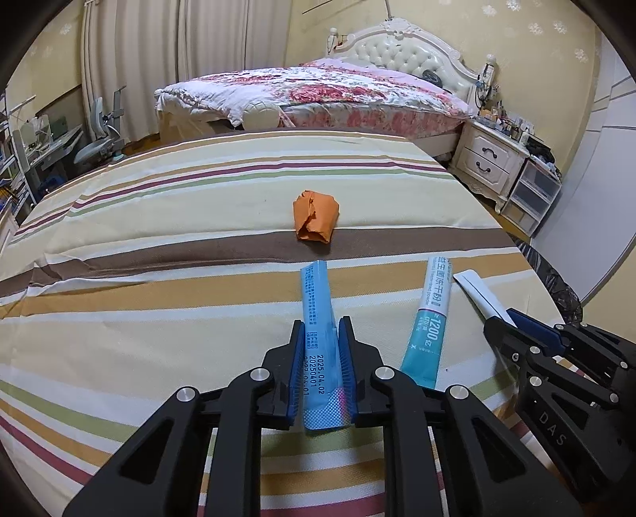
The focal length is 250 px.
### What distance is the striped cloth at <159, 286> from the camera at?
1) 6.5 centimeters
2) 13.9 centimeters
2) 13.9 centimeters

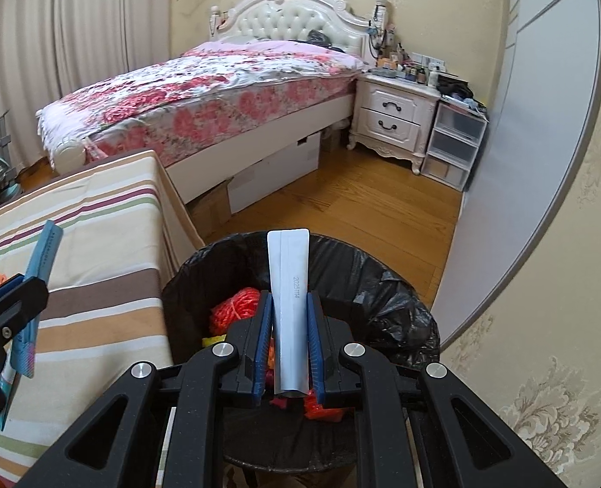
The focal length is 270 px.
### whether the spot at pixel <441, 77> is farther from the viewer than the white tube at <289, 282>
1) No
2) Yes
2) Yes

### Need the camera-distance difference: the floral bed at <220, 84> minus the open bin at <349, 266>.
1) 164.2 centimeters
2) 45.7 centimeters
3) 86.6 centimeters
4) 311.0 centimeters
2) 45.7 centimeters

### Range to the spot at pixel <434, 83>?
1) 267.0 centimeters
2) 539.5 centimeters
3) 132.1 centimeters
3) 132.1 centimeters

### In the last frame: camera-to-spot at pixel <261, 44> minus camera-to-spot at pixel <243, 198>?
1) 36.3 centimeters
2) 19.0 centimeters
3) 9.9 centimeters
1) 36.3 centimeters

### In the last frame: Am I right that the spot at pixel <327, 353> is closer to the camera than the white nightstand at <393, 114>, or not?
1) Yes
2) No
1) Yes

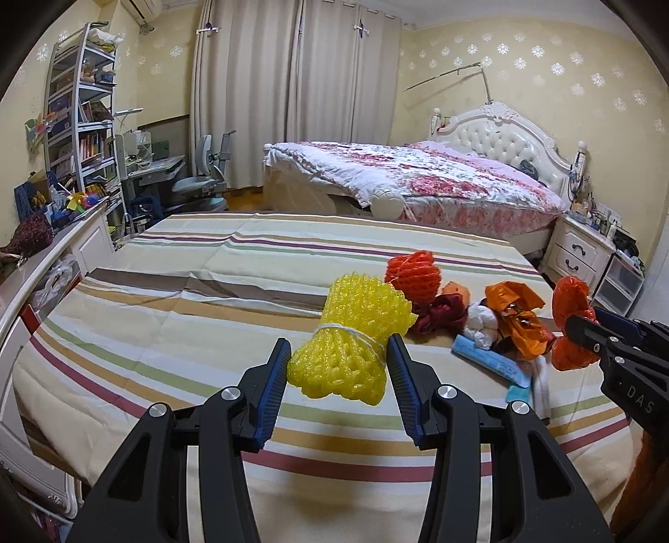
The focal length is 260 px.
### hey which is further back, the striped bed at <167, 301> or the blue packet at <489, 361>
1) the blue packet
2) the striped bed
2) the striped bed

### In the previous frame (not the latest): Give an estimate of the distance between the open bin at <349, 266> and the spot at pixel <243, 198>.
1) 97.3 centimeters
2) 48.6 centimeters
1) 97.3 centimeters

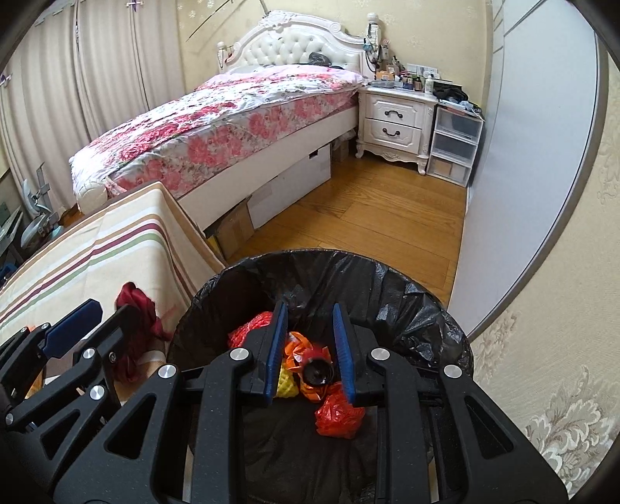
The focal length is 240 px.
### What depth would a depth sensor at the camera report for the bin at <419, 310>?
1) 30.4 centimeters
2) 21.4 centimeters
2) 21.4 centimeters

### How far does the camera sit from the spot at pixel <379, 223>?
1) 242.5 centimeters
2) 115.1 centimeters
2) 115.1 centimeters

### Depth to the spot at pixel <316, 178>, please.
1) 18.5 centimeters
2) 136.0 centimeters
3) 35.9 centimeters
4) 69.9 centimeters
2) 136.0 centimeters

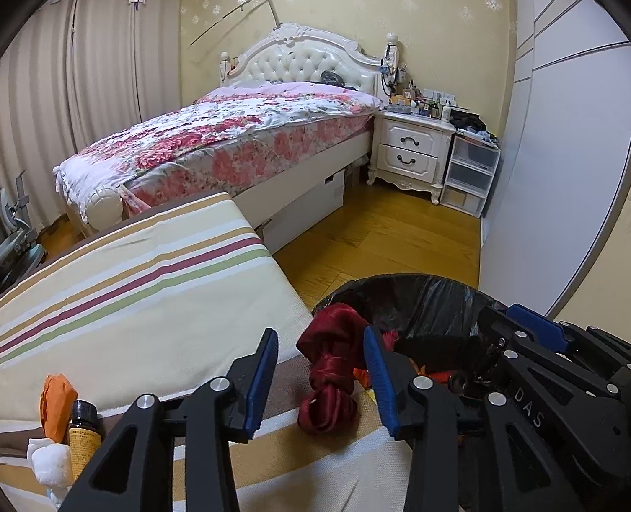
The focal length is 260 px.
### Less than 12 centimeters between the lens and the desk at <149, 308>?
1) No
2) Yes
1) No

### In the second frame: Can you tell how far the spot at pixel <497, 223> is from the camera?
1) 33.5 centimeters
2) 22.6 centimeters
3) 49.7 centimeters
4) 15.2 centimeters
3) 49.7 centimeters

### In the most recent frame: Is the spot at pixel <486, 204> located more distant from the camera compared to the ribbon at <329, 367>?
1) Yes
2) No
1) Yes

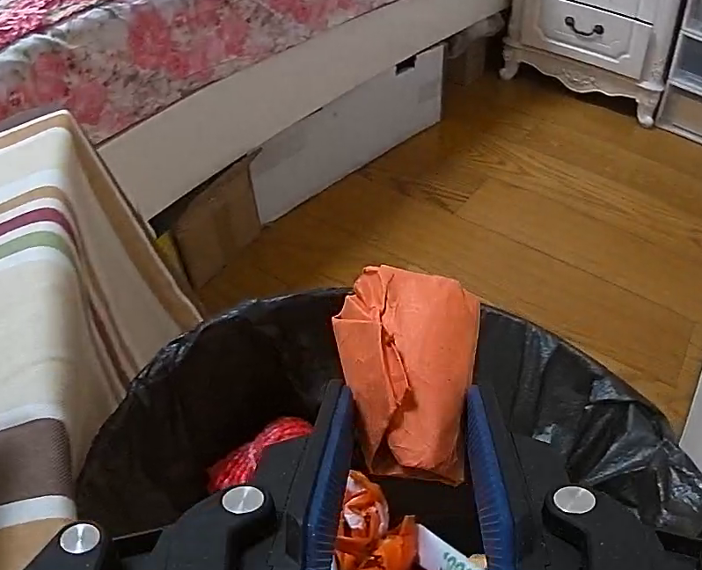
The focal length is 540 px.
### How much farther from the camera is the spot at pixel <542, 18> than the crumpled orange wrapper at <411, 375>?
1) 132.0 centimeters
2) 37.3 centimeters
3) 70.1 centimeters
1) 132.0 centimeters

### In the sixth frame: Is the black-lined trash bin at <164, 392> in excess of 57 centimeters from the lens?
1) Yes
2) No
2) No

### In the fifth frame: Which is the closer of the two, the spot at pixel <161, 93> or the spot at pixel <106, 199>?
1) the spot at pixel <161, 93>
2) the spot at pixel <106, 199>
2) the spot at pixel <106, 199>

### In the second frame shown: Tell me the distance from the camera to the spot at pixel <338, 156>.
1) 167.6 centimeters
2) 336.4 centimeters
1) 167.6 centimeters

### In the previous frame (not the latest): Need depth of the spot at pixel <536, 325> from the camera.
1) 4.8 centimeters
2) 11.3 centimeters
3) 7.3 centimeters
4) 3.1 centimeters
2) 11.3 centimeters

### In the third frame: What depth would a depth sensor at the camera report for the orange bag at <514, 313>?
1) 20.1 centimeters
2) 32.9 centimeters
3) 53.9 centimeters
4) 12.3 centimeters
1) 20.1 centimeters

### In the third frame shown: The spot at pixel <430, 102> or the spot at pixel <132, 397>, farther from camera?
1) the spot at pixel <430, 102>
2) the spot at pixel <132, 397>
1) the spot at pixel <430, 102>

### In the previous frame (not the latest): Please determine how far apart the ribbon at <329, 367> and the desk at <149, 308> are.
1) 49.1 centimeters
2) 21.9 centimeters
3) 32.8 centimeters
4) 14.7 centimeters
4) 14.7 centimeters

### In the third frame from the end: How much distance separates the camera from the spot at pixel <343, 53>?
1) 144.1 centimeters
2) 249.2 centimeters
1) 144.1 centimeters

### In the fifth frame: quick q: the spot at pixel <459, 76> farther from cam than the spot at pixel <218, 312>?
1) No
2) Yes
2) Yes

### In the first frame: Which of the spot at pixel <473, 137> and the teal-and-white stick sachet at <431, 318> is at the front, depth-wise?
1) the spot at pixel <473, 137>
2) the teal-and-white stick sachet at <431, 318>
2) the teal-and-white stick sachet at <431, 318>

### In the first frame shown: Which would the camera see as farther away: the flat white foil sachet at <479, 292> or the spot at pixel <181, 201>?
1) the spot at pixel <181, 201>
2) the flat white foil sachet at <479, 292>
1) the spot at pixel <181, 201>

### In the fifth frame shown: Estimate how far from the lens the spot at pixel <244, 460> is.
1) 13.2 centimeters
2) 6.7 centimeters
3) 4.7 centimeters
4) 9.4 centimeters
4) 9.4 centimeters

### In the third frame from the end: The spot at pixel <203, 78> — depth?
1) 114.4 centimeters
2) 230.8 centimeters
2) 230.8 centimeters

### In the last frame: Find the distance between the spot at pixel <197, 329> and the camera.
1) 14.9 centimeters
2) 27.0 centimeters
2) 27.0 centimeters

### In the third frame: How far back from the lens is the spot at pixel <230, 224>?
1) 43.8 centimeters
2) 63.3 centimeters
1) 43.8 centimeters

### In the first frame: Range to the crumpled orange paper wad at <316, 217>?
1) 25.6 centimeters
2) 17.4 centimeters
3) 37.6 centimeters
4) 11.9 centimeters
2) 17.4 centimeters

